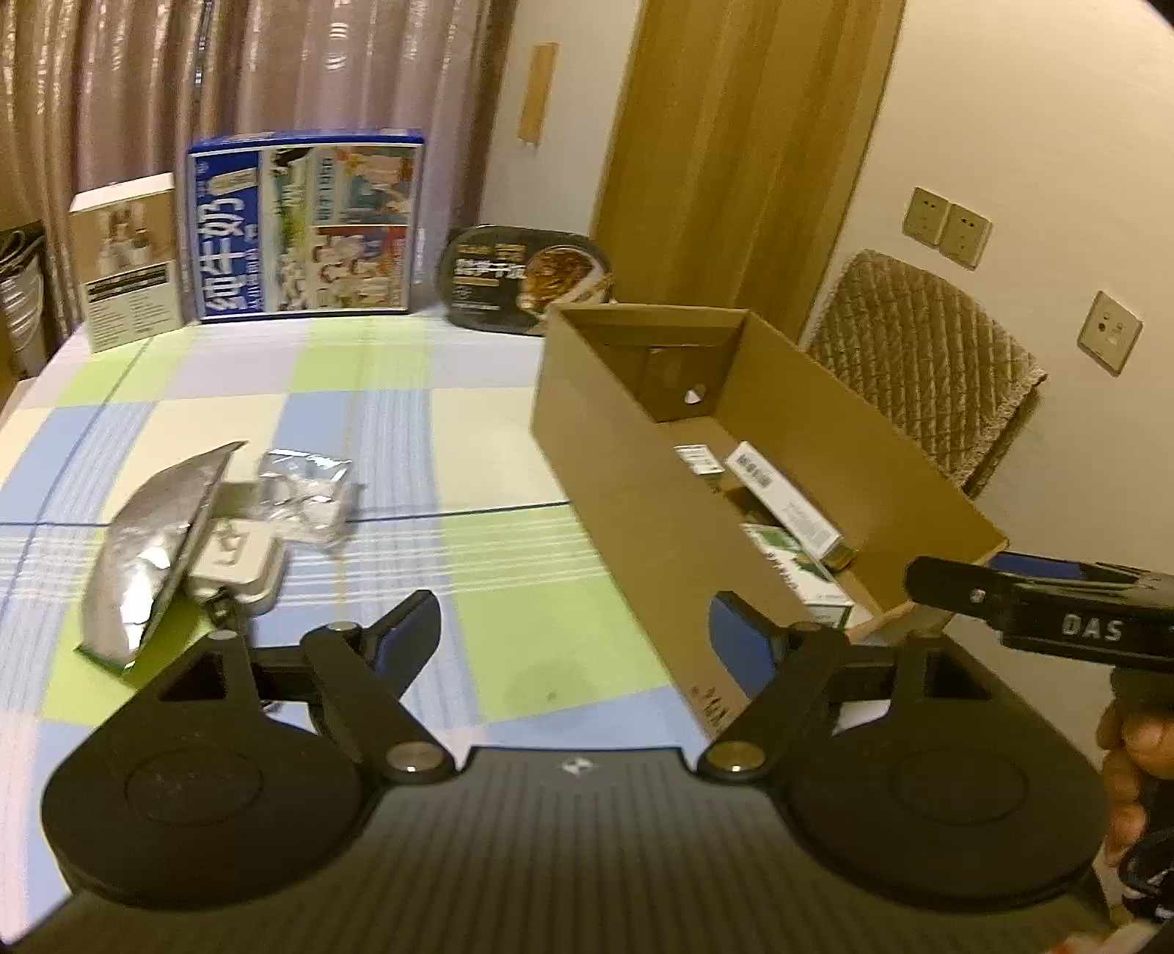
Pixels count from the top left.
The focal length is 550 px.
The black instant-meal tray — real length? Answer in cm. Roughly is fine.
21 centimeters.
From the camera's point of view, which is nearer: the black instant-meal tray or the open cardboard box at (630, 471)?
The open cardboard box.
hey which is further back, the small white box at (128, 264) or the white charger
The small white box.
Which of the two, the silver foil pouch or the blue milk carton box at (303, 227), is further from the camera?
The blue milk carton box.
